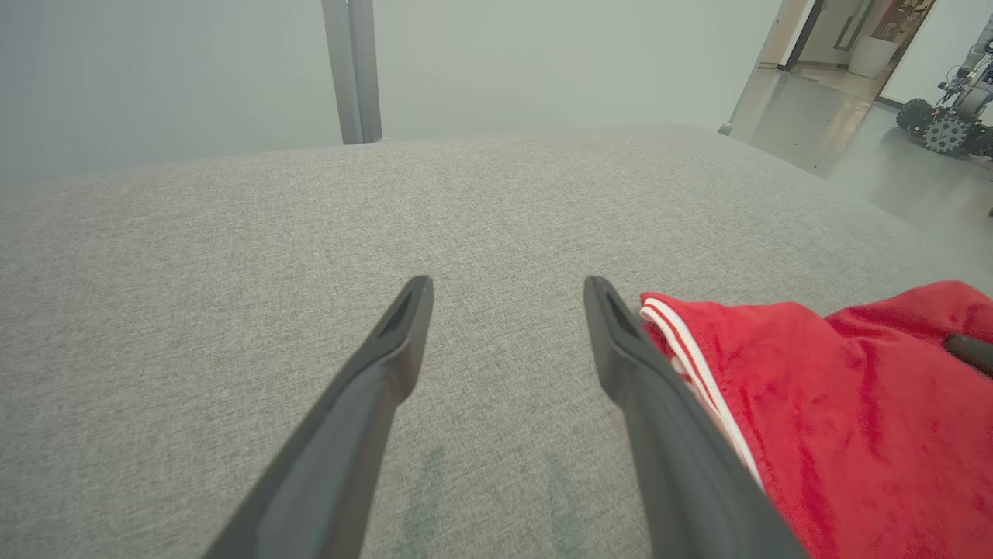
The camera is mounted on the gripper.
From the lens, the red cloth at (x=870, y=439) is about 169 millimetres away.
